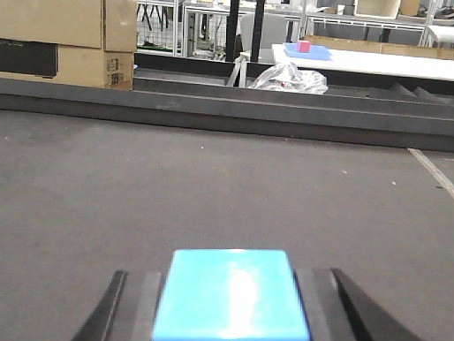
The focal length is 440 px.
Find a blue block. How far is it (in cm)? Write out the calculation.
Pixel: (230, 296)
Edge pixels: (153, 329), (308, 329)
Size in the image = 308 − 153 = 155 px
True size ≈ 3.1 cm
Depth = focal length × true size ÷ size in the image = 440 × 3.1 ÷ 155 = 8.8 cm
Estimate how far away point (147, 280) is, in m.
0.107
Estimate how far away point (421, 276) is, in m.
0.595
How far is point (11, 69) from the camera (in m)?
1.014
